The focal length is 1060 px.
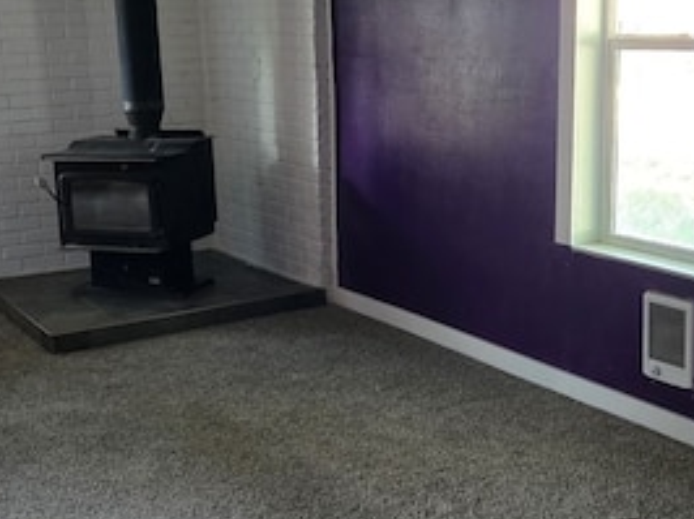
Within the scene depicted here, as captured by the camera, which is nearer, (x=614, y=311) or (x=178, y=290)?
(x=614, y=311)

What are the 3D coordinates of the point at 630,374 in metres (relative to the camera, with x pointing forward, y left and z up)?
(3.64, -0.98, -0.40)

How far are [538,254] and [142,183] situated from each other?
6.46 ft

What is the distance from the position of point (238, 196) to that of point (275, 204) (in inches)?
17.7

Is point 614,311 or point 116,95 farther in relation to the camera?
point 116,95

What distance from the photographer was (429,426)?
3.70 meters

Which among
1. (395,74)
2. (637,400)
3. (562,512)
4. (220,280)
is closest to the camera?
(562,512)

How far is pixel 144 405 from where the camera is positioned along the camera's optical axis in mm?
4000

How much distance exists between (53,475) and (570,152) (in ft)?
6.70

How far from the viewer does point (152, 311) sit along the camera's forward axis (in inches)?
194

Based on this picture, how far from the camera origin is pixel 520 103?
3.91m

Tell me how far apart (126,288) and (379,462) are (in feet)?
7.51

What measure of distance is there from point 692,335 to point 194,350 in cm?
218

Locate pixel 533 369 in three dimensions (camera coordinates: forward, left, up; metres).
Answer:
(4.08, -0.72, -0.42)

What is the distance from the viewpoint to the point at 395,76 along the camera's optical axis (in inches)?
182

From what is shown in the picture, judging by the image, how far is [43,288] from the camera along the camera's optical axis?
5435mm

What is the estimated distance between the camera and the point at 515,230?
407 cm

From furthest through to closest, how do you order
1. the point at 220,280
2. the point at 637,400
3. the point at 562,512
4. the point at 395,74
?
1. the point at 220,280
2. the point at 395,74
3. the point at 637,400
4. the point at 562,512

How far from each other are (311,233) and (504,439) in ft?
6.61

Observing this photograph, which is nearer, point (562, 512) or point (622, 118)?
point (562, 512)

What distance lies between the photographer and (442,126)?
14.3 feet

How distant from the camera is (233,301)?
16.6 ft

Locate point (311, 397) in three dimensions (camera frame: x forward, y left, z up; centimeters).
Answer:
(402, 13, -52)
